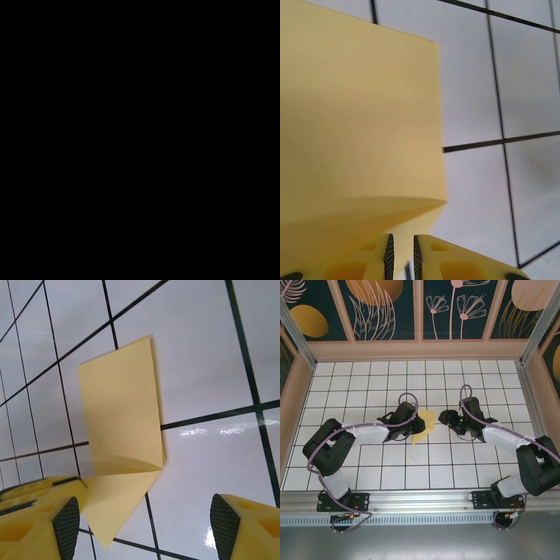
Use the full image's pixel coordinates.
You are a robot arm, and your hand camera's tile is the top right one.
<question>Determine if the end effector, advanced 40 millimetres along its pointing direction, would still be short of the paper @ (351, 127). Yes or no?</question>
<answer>yes</answer>
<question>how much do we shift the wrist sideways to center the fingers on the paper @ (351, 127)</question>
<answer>left by 27 millimetres</answer>
